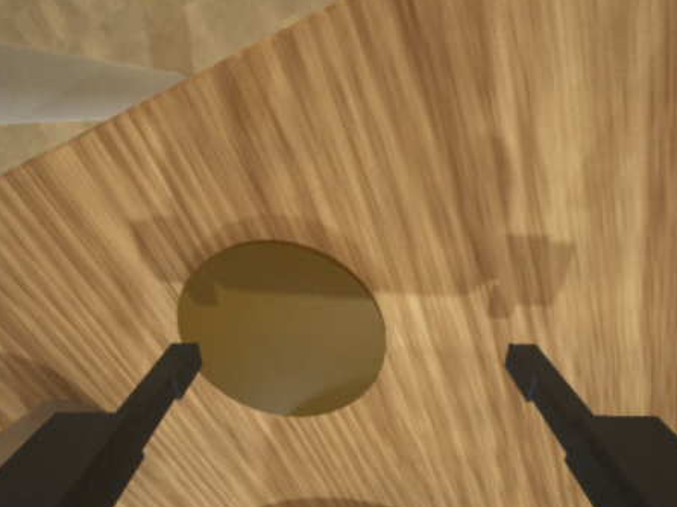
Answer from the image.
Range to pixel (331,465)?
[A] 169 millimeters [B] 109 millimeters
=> A
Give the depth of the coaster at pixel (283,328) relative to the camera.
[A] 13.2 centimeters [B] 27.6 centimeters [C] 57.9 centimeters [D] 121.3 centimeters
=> A
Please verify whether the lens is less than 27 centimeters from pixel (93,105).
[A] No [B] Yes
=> A
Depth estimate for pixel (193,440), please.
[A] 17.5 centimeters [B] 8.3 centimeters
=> A
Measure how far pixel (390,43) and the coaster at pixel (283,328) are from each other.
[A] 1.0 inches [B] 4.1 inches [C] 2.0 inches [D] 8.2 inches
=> B
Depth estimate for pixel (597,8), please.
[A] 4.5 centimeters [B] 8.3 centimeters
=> B
